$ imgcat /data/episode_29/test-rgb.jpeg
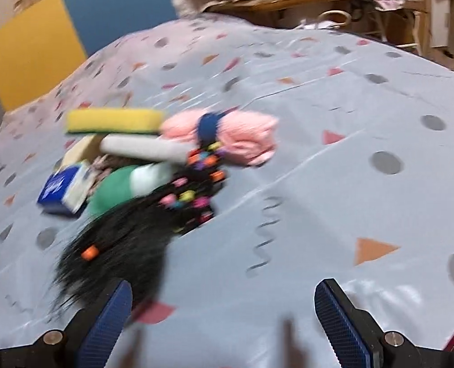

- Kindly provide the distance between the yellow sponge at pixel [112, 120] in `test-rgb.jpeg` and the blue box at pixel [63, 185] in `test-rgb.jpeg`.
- It comes to 9 cm.
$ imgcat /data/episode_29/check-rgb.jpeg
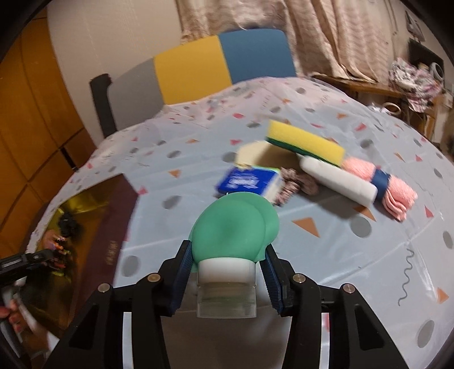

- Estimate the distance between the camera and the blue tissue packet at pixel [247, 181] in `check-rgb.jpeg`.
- Estimated at 21 cm.
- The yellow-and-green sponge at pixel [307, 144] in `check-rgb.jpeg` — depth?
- Looks like 19 cm.
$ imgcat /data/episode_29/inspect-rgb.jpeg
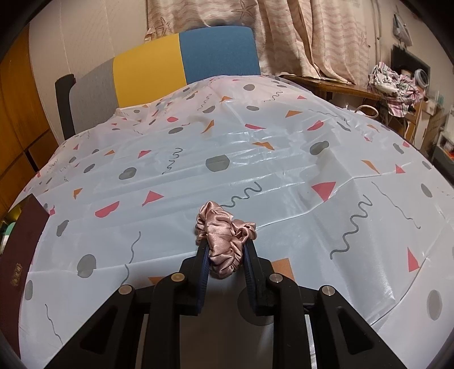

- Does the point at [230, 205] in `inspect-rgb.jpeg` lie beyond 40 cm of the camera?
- nope
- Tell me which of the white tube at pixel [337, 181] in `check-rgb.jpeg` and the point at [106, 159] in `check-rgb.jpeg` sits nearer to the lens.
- It's the white tube at pixel [337, 181] in `check-rgb.jpeg`.
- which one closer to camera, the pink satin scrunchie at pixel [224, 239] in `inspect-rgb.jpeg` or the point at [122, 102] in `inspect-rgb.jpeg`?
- The pink satin scrunchie at pixel [224, 239] in `inspect-rgb.jpeg` sits closer.
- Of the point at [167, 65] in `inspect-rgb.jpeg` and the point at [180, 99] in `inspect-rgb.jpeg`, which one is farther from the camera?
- Looks like the point at [167, 65] in `inspect-rgb.jpeg`.
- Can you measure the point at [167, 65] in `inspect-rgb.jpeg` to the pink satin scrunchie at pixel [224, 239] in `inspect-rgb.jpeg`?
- 89 cm or so.
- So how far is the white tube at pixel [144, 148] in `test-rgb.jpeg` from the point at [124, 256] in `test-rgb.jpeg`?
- About 12 cm.
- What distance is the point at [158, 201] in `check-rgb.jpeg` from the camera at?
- 27 cm from the camera.
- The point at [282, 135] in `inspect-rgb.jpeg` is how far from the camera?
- 25 cm from the camera.
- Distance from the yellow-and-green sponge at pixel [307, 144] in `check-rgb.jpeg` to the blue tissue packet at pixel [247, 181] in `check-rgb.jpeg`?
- About 9 cm.
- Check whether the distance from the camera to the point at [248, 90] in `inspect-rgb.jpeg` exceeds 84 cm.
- nope
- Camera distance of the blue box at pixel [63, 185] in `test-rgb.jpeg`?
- It's roughly 26 cm from the lens.
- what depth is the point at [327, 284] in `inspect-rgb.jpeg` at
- The point at [327, 284] in `inspect-rgb.jpeg` sits about 10 cm away.
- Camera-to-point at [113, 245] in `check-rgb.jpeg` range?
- Roughly 19 cm from the viewpoint.
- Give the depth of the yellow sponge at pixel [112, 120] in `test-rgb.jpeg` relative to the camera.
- That's 27 cm.
